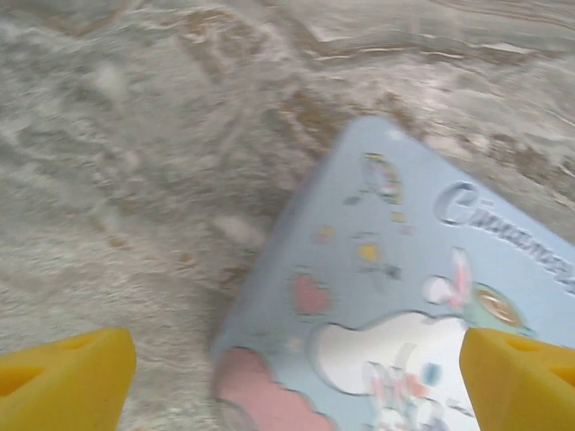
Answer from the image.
1. what is distance of pixel (x=280, y=109) to the camera
That's 8.6 inches.
2. Check whether the distance from the camera to pixel (x=172, y=356) exceeds 20 inches.
No
3. Which of these is closer to the viewer: pixel (x=412, y=263) or pixel (x=191, y=216)?
I'd say pixel (x=412, y=263).
4. Give the depth of pixel (x=314, y=39) relative to the camera.
9.2 inches or so.
5. How far away from the viewer does pixel (x=373, y=238) sit?
The depth is 5.3 inches.
6. what depth is pixel (x=249, y=117) at
Depth: 8.3 inches.
